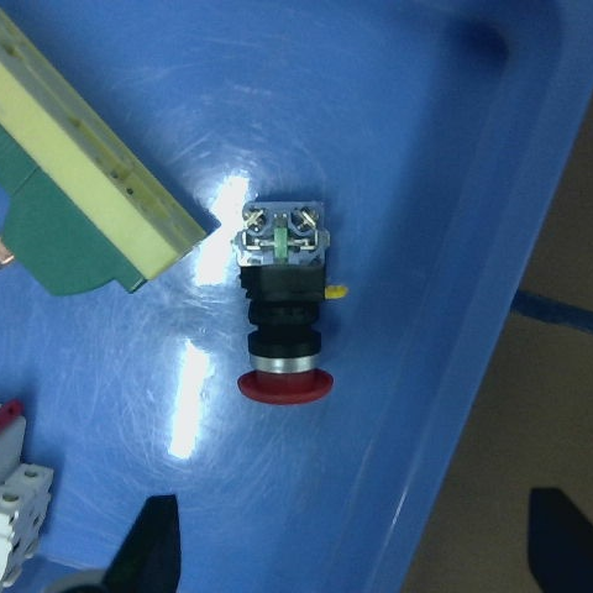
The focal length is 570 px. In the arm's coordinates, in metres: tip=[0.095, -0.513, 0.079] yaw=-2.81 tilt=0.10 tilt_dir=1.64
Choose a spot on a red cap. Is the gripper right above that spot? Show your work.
Red cap: pixel (267, 388)
Where the gripper would land: (339, 386)
Offset right in the image: about -0.029 m
Offset up in the image: about 0.011 m
Image right, in the arm's axes = (cos(yaw), sin(yaw)) = (cos(-2.81), sin(-2.81)) = (-0.946, -0.326)
Image up, in the arm's axes = (-sin(yaw), cos(yaw)) = (0.326, -0.946)
Move = offset right * image right + offset up * image up = -0.029 * (-0.946, -0.326) + 0.011 * (0.326, -0.946) = (0.031, -0.001) m
Target = tip + move = (0.095, -0.513) + (0.031, -0.001) = (0.126, -0.514) m
Length of the move = sqrt(0.031^2 + (-0.001)^2) = 0.031 m
Lined up (within 0.02 m)? 0.031 >= 0.02, so no
